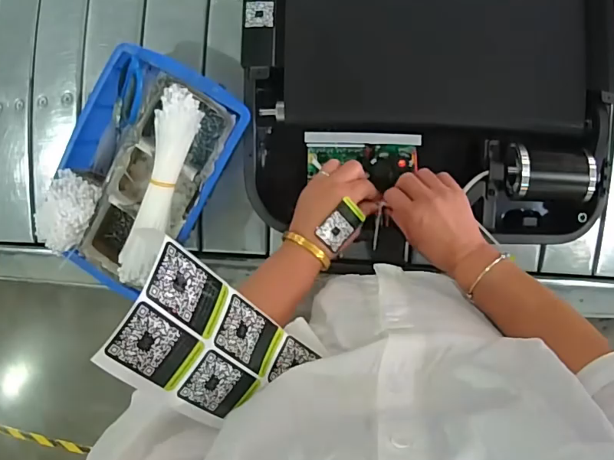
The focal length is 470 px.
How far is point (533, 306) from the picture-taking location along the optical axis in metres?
0.399

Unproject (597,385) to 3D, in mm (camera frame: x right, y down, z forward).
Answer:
(227, 119, 305)

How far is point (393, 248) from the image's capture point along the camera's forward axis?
64.8 cm

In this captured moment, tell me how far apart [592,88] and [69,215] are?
0.692m

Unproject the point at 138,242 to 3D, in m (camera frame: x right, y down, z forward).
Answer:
(-0.209, 0.013, 0.563)

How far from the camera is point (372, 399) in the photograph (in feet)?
0.962

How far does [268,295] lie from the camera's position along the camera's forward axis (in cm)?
46.4

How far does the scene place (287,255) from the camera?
49.9 centimetres

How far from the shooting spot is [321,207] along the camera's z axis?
1.636 ft

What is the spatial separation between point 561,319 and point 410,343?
17.1cm

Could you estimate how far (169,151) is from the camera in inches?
21.25

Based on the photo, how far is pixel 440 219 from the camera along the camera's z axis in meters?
0.481

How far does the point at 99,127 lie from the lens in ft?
1.965

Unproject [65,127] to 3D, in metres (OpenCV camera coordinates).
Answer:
(-0.381, -0.168, 0.664)
